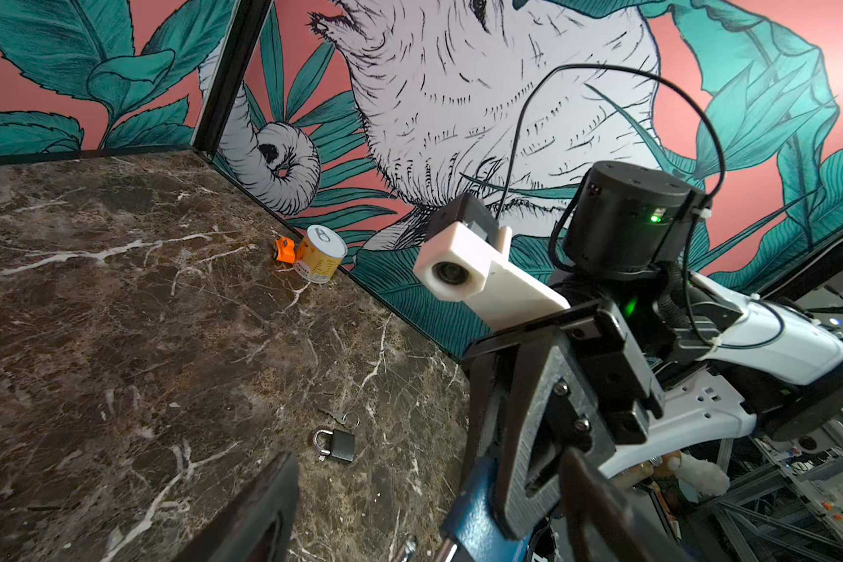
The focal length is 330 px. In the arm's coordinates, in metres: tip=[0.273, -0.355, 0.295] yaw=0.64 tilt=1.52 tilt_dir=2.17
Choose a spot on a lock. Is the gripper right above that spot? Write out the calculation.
Lock: pixel (340, 449)
Where the gripper would land: below the picture
Offset right in the picture ≈ 0.065 m
Offset up in the picture ≈ 0.183 m
Picture right, in the arm's axes = (cos(yaw), sin(yaw)) = (cos(0.64), sin(0.64)) = (0.802, 0.597)
Picture up, in the arm's axes = (-sin(yaw), cos(yaw)) = (-0.597, 0.802)
Move = offset right · picture right + offset up · picture up = 0.065 · (0.802, 0.597) + 0.183 · (-0.597, 0.802) = (-0.057, 0.186) m
New position = tip + move = (0.273, -0.355) + (-0.057, 0.186) = (0.216, -0.169) m
Distance to move = √((-0.057)² + 0.186²) = 0.195 m
Lined up (within 0.02 m)? 0.195 ≥ 0.02, so no
